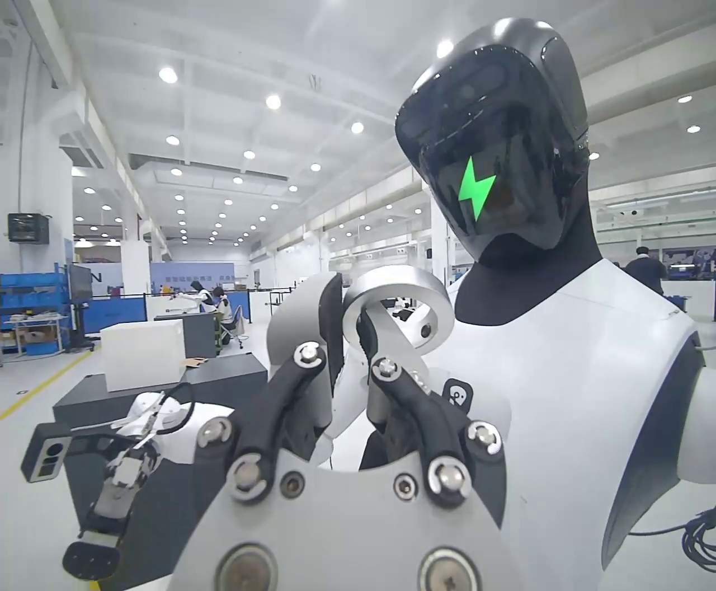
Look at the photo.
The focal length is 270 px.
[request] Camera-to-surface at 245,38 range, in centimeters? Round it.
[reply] 325 cm.
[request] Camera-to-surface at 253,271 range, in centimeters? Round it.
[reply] 754 cm.
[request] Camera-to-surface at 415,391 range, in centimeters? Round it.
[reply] 8 cm.
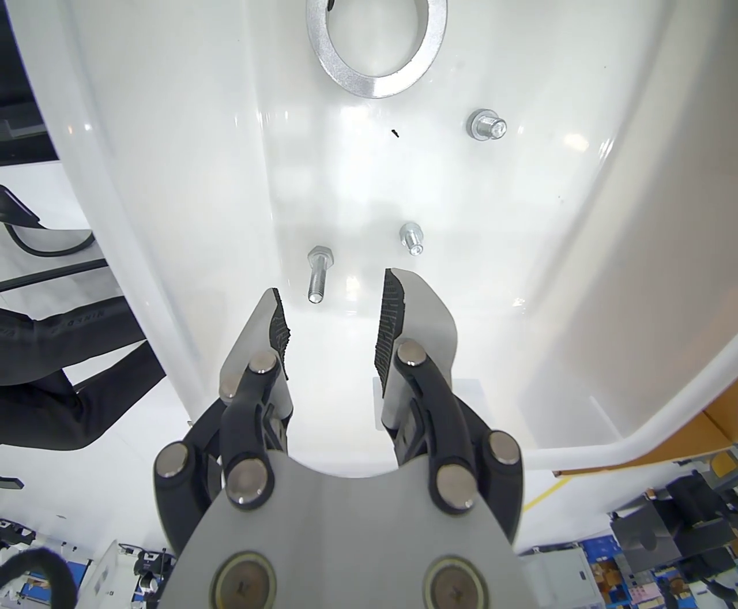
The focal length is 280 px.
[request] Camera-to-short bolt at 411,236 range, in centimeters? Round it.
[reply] 15 cm.
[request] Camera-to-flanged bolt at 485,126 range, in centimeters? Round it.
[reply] 12 cm.
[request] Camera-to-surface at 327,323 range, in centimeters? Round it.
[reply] 20 cm.
